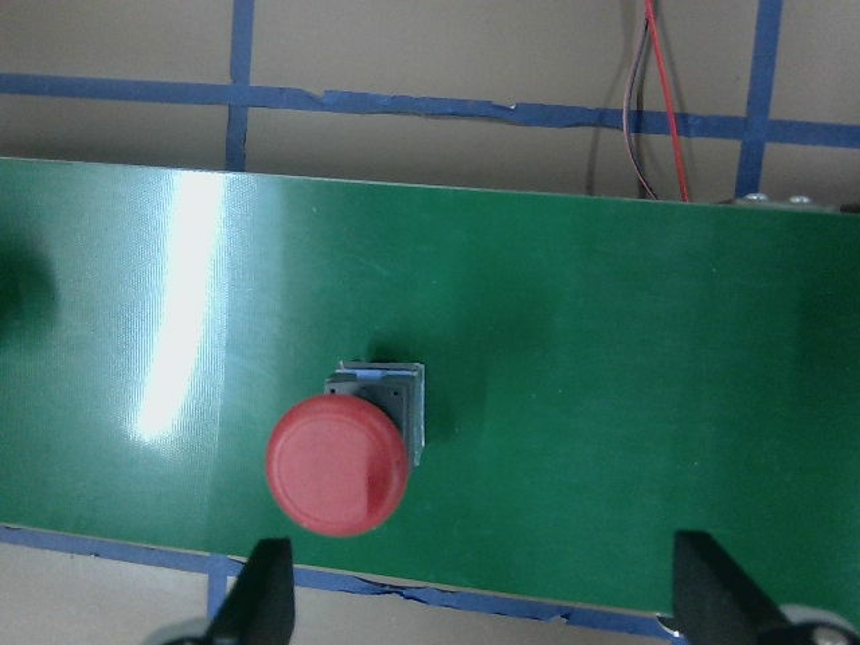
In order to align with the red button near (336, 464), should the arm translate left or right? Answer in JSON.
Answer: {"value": "left"}
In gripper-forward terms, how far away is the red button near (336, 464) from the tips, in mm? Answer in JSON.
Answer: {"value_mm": 8}
